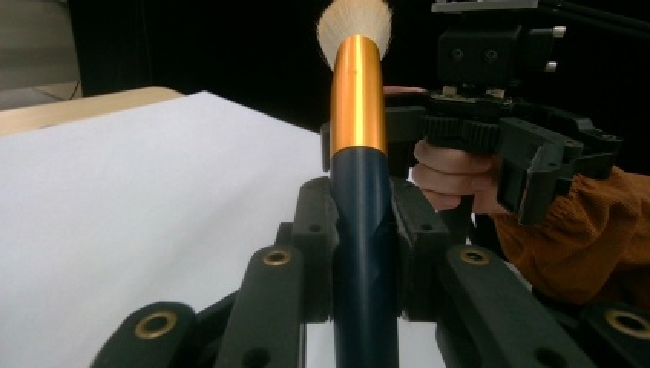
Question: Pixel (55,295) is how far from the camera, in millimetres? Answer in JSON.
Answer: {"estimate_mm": 208}

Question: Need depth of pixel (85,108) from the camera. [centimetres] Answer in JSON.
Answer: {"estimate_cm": 47.2}

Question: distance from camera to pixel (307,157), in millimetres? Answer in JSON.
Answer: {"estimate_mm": 485}

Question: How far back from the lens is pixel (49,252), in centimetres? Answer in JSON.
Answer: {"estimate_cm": 23.4}

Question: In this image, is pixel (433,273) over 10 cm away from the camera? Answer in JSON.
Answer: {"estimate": false}

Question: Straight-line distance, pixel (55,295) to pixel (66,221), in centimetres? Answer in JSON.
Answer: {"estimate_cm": 7.6}

